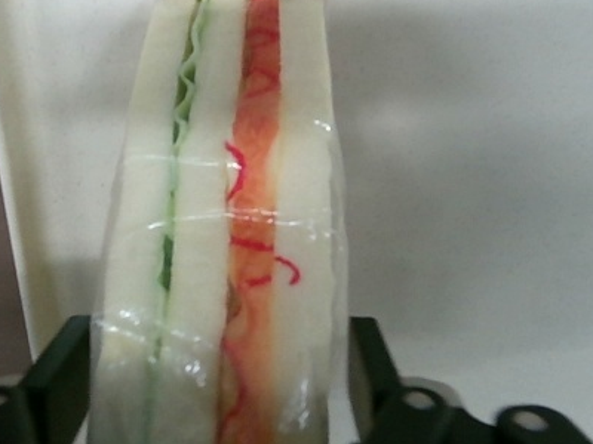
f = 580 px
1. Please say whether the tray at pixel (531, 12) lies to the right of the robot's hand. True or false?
True
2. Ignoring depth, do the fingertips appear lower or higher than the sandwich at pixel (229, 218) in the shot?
Lower
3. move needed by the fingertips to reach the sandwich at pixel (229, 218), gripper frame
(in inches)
0.1in right, then 1.8in up, then 1.6in back
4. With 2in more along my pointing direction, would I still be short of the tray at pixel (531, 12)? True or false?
False
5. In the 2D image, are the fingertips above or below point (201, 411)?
Above
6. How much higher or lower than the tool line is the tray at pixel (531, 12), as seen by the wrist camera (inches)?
3.6in up
